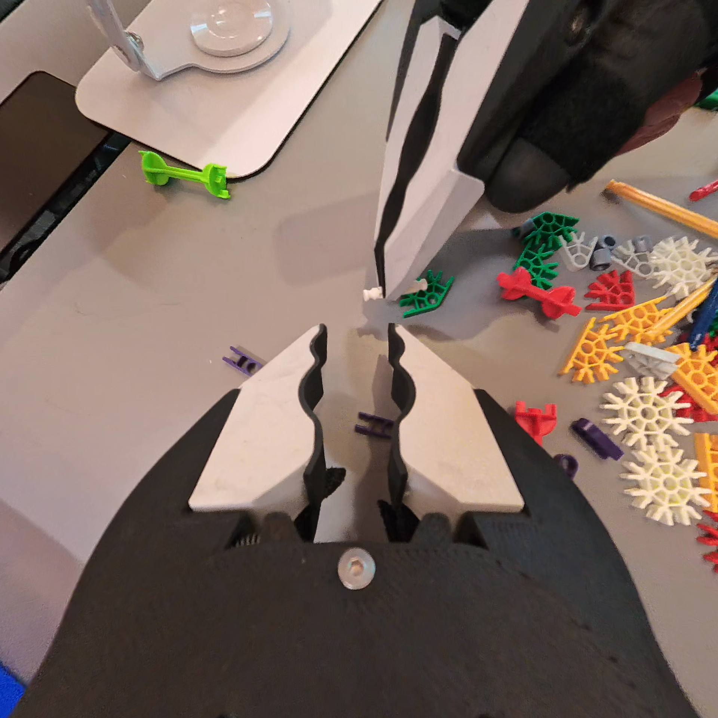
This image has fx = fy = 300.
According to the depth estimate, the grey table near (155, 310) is 7 inches from the camera.
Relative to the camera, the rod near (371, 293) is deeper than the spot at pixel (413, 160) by 1 inch.
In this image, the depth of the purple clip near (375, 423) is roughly 7 inches.
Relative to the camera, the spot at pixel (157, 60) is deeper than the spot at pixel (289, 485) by 6 inches.
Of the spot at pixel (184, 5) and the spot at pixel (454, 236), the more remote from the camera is the spot at pixel (184, 5).
